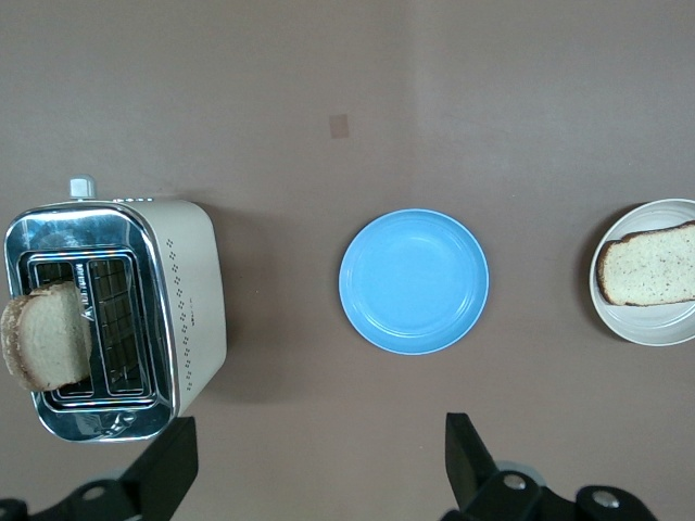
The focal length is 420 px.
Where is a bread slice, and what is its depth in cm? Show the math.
Position in the image: (645, 268)
Edges: (646, 231), (646, 305)
Size in pixels = 305 - 231 = 74 px
Physical size ≈ 9.9 cm
Depth = focal length · physical size / size in pixels = 420 · 9.9 / 74 = 56.2 cm
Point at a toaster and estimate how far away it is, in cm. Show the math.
Position in the image: (141, 261)
Edges: (102, 200), (139, 438)
Size in pixels = √((139 - 102)² + (438 - 200)²) = 241 px
Physical size ≈ 24.5 cm
Depth = focal length · physical size / size in pixels = 420 · 24.5 / 241 = 42.7 cm
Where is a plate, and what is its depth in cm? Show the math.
Position in the image: (414, 282)
Edges: (339, 281), (488, 281)
Size in pixels = 488 - 339 = 149 px
Physical size ≈ 19.8 cm
Depth = focal length · physical size / size in pixels = 420 · 19.8 / 149 = 55.8 cm
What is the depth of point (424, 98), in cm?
54.1
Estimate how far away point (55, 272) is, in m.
0.42
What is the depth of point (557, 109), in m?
0.54
